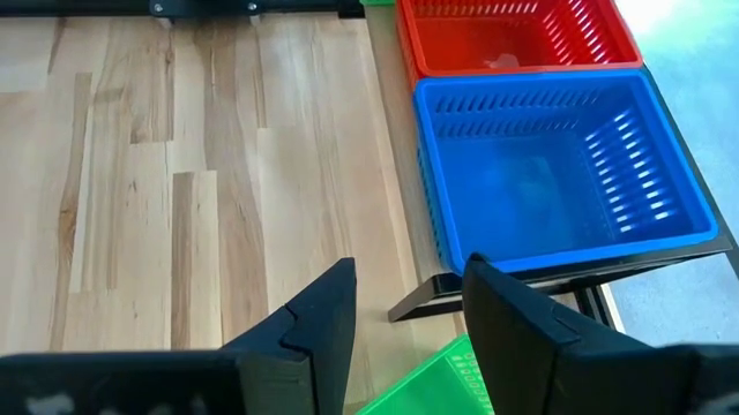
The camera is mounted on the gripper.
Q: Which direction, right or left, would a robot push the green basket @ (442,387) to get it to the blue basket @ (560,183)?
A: Right
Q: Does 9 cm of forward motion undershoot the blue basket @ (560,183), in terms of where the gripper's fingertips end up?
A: Yes
